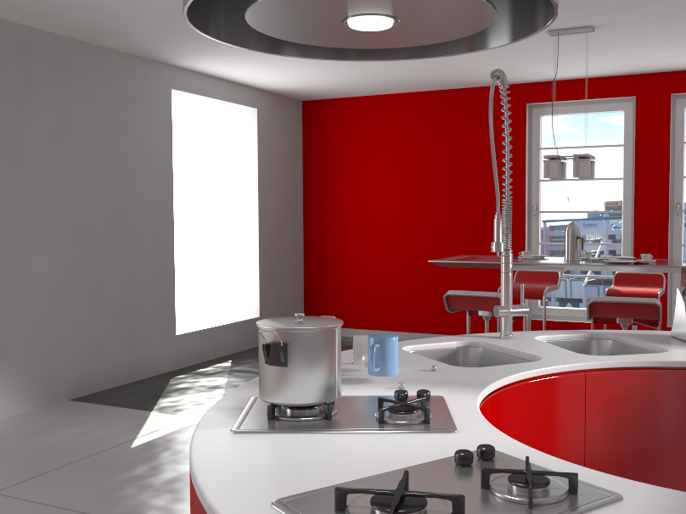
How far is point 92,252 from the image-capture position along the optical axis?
565cm

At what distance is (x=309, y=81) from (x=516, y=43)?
2242mm

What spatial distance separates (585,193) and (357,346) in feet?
18.5

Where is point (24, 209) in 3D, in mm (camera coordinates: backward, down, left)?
(-5110, -316, 2134)

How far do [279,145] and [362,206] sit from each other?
1.09 m

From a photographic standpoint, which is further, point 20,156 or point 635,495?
point 20,156

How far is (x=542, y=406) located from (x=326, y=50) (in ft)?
3.82

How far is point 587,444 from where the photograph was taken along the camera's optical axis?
7.22 feet

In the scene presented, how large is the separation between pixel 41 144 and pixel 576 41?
12.8 feet

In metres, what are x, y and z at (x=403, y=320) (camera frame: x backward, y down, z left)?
(-7.94, 0.67, -0.64)

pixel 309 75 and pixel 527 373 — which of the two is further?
pixel 309 75

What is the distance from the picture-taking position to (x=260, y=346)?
1606 millimetres

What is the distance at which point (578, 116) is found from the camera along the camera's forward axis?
7145mm

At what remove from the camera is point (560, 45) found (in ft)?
18.5

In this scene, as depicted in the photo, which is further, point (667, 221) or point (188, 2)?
point (667, 221)

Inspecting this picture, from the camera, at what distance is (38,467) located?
13.1 feet

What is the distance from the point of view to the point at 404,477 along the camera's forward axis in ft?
3.71

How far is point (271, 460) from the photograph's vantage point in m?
1.33

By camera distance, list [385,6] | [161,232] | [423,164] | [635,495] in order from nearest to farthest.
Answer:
[635,495], [385,6], [161,232], [423,164]

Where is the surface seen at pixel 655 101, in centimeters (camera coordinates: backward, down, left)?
(-671, -141, -282)

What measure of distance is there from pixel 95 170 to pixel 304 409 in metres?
4.54

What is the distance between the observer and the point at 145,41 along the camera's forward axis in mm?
5568

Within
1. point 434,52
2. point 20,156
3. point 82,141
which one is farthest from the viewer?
point 82,141
